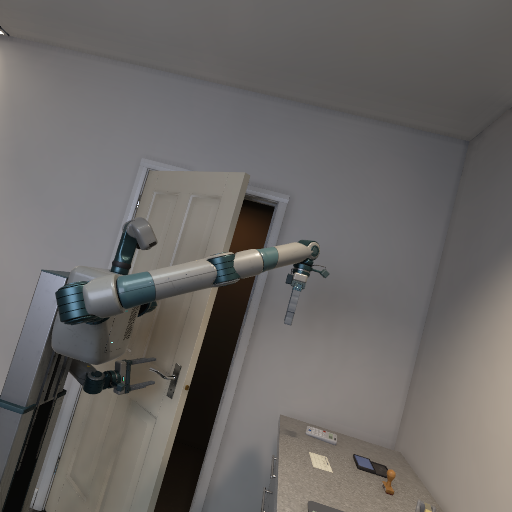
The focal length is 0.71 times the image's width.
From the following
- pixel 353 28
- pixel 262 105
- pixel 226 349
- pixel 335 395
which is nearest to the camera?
pixel 353 28

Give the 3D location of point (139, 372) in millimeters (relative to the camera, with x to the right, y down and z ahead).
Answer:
(-570, 570, 1816)

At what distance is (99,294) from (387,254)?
1.540 metres

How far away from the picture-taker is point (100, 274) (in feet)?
3.857

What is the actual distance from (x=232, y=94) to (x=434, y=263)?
59.09 inches

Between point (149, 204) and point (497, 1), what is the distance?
1.738 metres

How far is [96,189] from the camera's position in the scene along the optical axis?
220.3 cm

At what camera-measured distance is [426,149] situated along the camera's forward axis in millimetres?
2077

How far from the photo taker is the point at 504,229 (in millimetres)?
1460

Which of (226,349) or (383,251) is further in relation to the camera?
(226,349)

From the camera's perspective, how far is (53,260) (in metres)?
2.181

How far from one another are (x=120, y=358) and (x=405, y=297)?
155.0 cm

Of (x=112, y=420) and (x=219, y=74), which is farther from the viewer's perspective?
(x=219, y=74)

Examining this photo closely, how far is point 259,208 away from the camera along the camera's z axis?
3.402 meters

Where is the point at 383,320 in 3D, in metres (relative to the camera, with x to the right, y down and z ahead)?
(0.689, 0.349, 2.006)

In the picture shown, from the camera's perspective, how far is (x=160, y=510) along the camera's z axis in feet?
7.594

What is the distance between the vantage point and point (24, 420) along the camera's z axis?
47.12 inches

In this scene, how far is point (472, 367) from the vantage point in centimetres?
141.9

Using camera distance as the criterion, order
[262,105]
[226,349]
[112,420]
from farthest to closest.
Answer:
[226,349], [262,105], [112,420]

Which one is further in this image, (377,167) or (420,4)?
(377,167)

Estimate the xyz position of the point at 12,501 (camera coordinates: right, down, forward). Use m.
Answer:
(-0.823, 0.830, 1.254)

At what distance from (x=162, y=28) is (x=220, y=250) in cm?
114.9

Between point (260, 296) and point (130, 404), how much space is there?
0.848 meters
